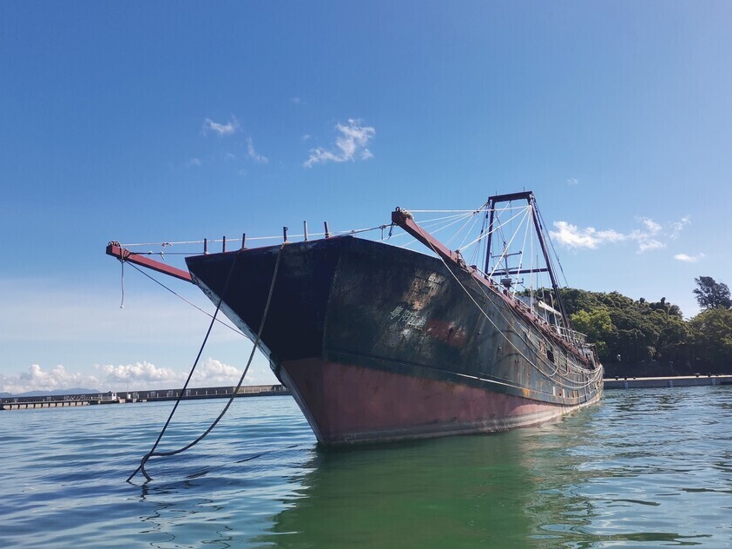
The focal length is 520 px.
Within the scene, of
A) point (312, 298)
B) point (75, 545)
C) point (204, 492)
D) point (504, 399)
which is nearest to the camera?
point (75, 545)

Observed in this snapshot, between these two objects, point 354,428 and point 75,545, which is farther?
point 354,428

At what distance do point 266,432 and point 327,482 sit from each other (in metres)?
13.4

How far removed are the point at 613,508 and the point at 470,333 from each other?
319 inches

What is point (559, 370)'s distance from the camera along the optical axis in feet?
79.3

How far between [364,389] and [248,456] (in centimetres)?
401

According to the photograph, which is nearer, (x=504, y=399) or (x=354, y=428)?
(x=354, y=428)

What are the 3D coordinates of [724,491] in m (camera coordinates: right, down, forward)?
(5.24, 3.17, 7.52)

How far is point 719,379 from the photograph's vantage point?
6055cm

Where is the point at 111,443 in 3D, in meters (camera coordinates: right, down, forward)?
(-9.52, 6.34, 19.40)

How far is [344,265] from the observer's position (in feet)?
39.3

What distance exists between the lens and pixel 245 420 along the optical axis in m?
31.4

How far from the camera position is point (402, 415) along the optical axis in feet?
44.0

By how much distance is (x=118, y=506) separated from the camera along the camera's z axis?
8304 mm

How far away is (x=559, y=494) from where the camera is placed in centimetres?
774

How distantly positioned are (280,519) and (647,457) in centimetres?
798

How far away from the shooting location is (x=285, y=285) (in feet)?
40.8

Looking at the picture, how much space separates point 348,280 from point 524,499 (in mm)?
6197

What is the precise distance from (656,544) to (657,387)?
6091 centimetres

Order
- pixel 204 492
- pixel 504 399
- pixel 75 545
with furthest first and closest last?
pixel 504 399, pixel 204 492, pixel 75 545

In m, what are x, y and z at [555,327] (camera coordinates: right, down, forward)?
(10.31, 2.94, 28.11)

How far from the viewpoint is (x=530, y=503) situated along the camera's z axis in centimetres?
732

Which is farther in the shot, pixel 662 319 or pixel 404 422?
pixel 662 319
